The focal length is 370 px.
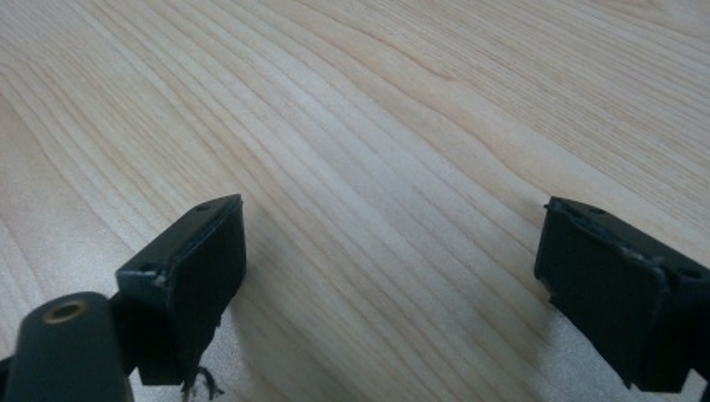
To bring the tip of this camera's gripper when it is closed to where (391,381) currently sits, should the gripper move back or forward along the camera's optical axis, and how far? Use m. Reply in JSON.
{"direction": "back", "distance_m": 0.020}

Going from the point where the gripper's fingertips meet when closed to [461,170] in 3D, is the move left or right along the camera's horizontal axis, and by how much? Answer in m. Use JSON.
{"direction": "right", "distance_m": 0.027}

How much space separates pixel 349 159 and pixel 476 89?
5.7cm

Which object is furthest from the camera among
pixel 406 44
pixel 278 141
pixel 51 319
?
pixel 406 44

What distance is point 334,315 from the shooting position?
100 millimetres

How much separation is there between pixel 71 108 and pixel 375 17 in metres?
0.123

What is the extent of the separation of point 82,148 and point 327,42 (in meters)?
0.097

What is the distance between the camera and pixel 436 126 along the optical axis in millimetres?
129

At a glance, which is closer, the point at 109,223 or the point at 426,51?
the point at 109,223

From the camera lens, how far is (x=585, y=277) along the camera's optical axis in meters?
0.073

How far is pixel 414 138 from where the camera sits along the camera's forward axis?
0.126 metres

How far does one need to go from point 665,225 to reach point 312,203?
4.32 inches

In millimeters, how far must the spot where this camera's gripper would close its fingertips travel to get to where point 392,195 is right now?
10

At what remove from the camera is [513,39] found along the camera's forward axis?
14.9 centimetres

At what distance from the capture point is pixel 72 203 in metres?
0.115

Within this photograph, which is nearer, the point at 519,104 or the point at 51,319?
the point at 51,319

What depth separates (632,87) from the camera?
0.137 metres

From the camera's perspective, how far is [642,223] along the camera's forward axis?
112 mm

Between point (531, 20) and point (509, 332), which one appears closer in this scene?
point (509, 332)

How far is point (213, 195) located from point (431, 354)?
0.265 ft

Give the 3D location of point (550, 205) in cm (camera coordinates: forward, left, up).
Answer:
(8.5, -4.6, -0.1)

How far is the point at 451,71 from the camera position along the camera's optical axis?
5.53 inches

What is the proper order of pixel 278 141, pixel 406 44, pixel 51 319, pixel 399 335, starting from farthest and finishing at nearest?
pixel 406 44 > pixel 278 141 > pixel 399 335 > pixel 51 319

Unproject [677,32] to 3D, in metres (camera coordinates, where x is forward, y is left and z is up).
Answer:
(0.151, -0.134, 0.070)

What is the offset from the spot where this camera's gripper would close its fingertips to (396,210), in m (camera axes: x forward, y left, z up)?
(0.001, -0.004, 0.004)

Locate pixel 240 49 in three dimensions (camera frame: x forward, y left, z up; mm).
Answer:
(146, 46, 61)

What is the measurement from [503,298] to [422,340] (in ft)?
0.085
